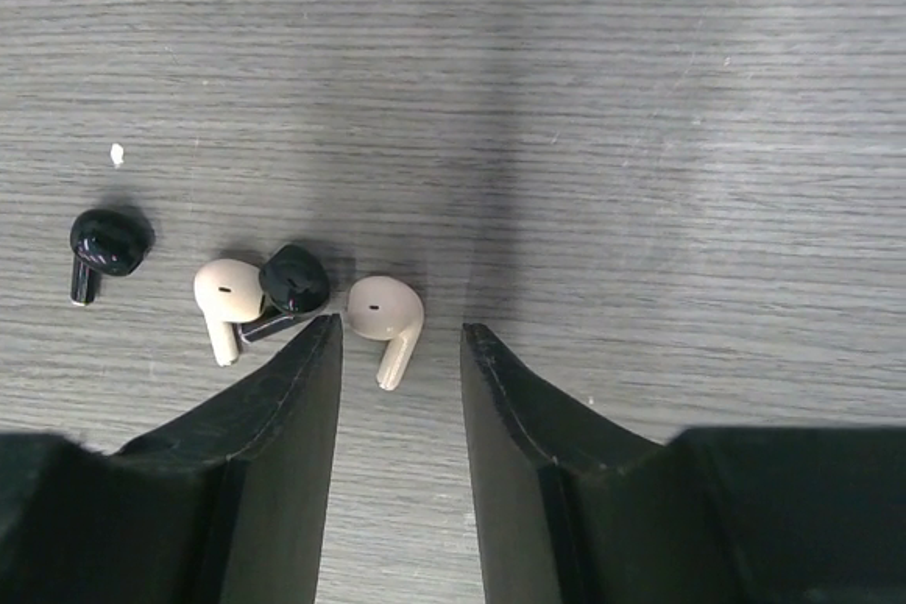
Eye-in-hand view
**Question:** If the black earbud at pixel 111,244 and the cream-white earbud at pixel 384,306 were packed into a tray keeping their left-to-right order from the photo, which end would the black earbud at pixel 111,244 go in, left or right? Return JSON.
**Answer:** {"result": "left"}

**Question:** In the camera image, which one lacks the other on its right side: the cream-white earbud at pixel 384,306 or the black earbud at pixel 111,244? Return JSON.
**Answer:** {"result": "the cream-white earbud"}

